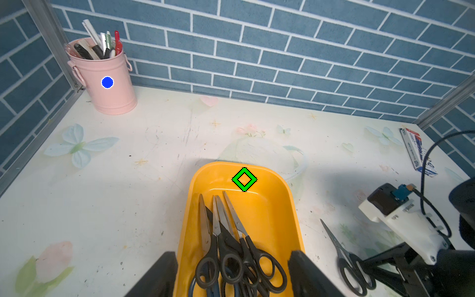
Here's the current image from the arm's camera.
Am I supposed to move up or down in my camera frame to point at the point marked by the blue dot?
Up

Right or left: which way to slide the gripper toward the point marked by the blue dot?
Left

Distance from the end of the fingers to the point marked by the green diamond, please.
22.3 cm

